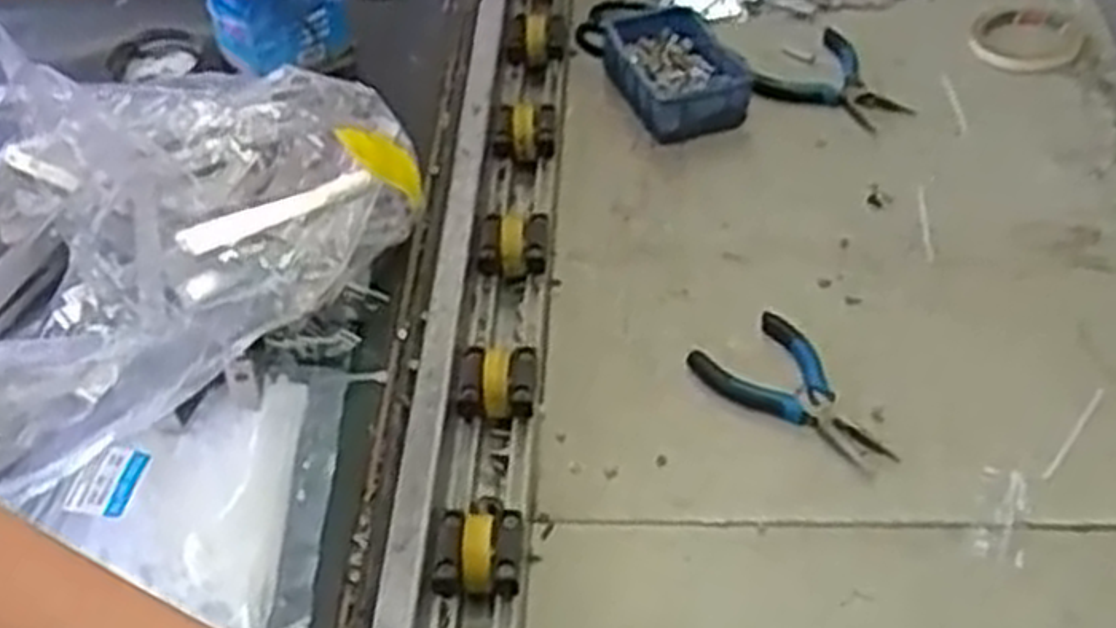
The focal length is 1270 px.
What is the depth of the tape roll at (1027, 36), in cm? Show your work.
Opposite edges: (969, 40), (1085, 40)
Physical size across the view ≈ 10.7 cm
Size in the image = 1085 − 969 = 116 px
Depth = focal length × physical size / size in the image = 1270 × 10.7 / 116 = 117.1 cm
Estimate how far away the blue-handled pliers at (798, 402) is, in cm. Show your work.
Opposite edges: (688, 353), (896, 459)
Physical size across the view ≈ 16.3 cm
Size in the image = √((896 − 688)² + (459 − 353)²) = 233 px
Depth = focal length × physical size / size in the image = 1270 × 16.3 / 233 = 88.8 cm
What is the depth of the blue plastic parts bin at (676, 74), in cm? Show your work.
Opposite edges: (606, 73), (750, 73)
Physical size across the view ≈ 13.1 cm
Size in the image = 750 − 606 = 144 px
Depth = focal length × physical size / size in the image = 1270 × 13.1 / 144 = 115.5 cm
